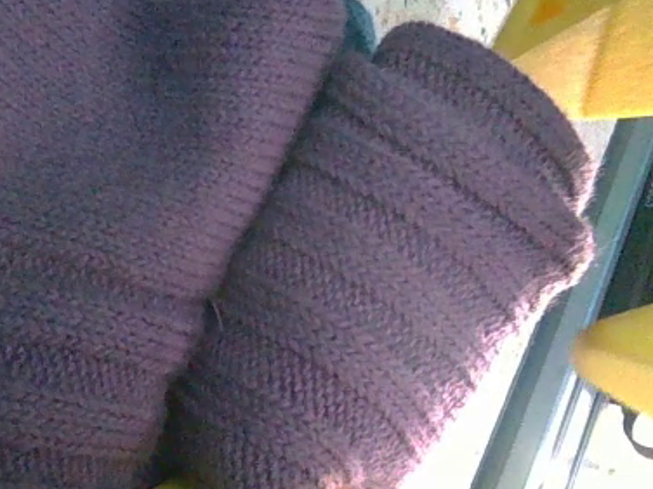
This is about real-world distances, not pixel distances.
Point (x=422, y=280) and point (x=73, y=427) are 2 in apart.
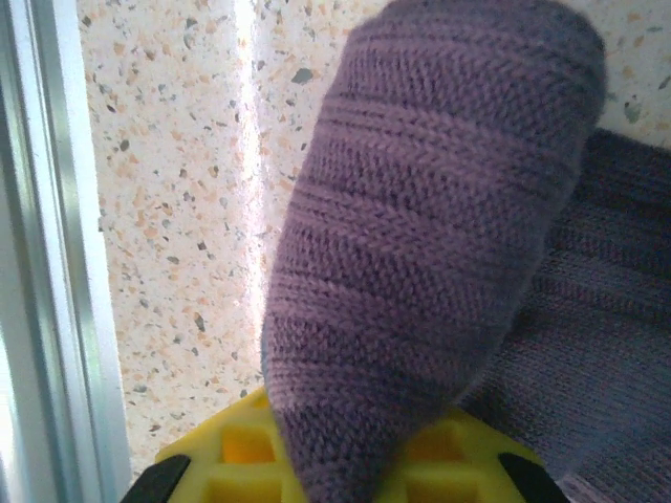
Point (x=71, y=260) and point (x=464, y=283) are 5 in apart.
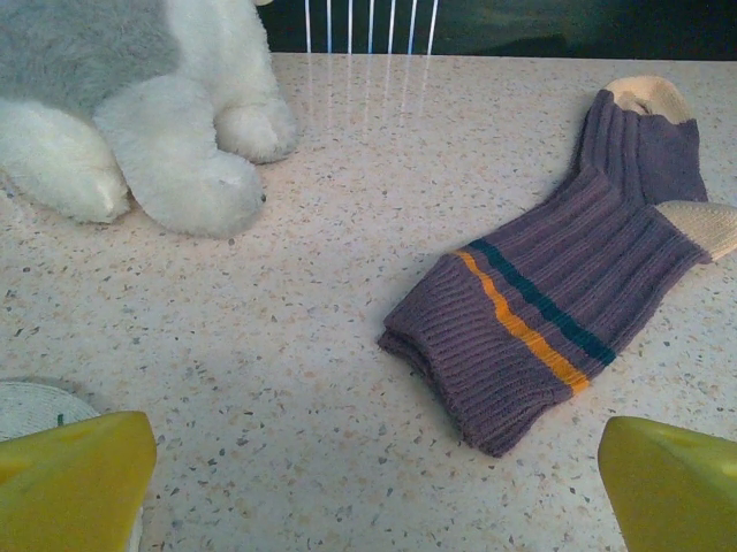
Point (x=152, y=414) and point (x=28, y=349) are 3 in apart.
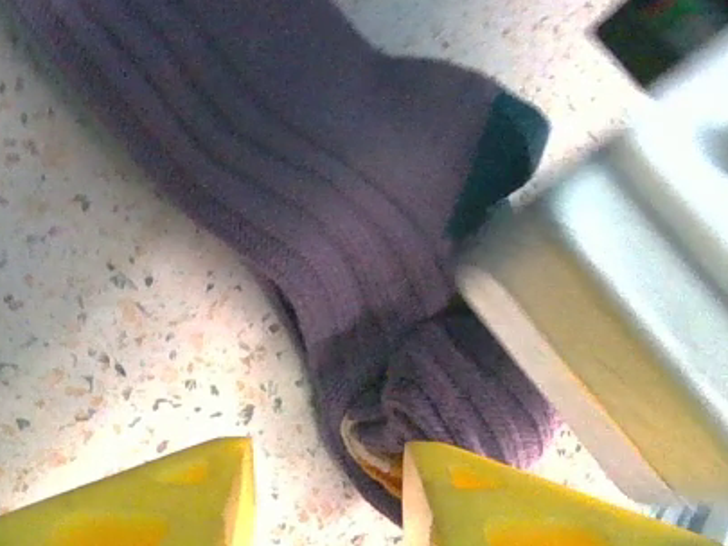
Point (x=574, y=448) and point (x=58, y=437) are 6 in apart.
